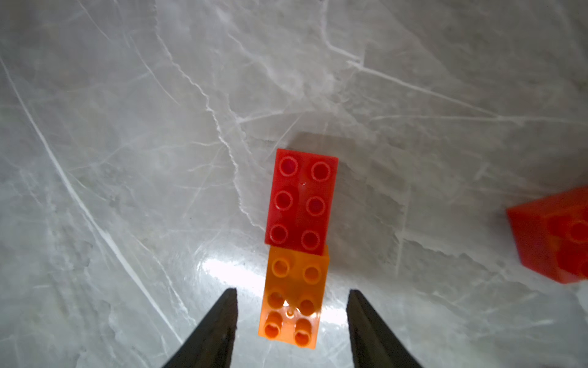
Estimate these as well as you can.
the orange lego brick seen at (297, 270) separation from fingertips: 15 millimetres
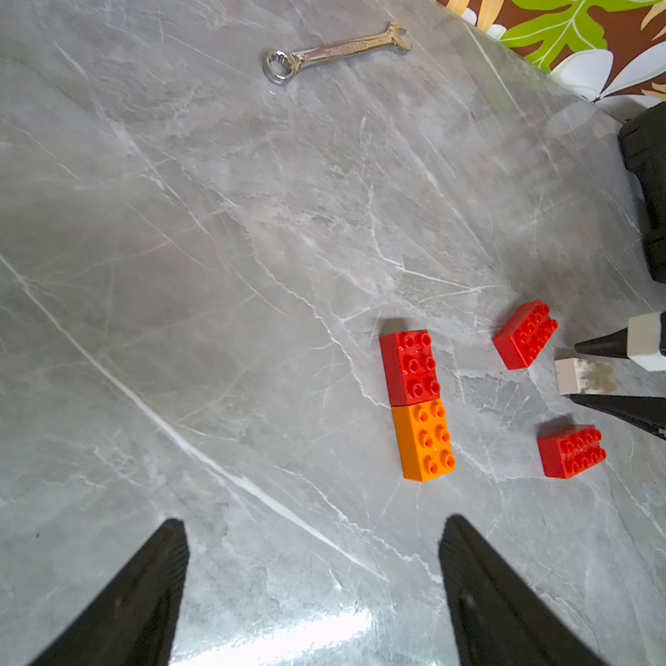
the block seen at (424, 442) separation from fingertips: 178 millimetres
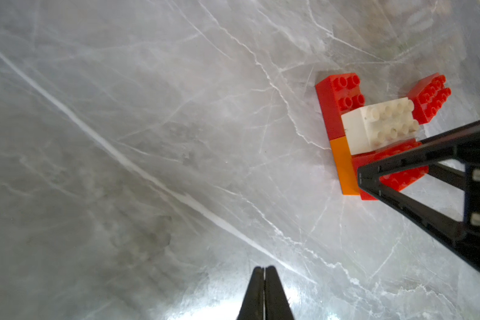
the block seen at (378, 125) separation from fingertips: 135 millimetres
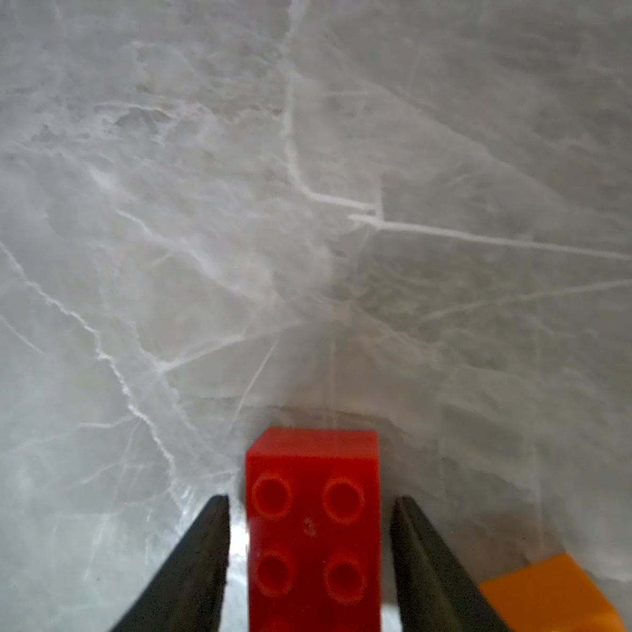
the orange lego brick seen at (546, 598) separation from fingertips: 58 millimetres
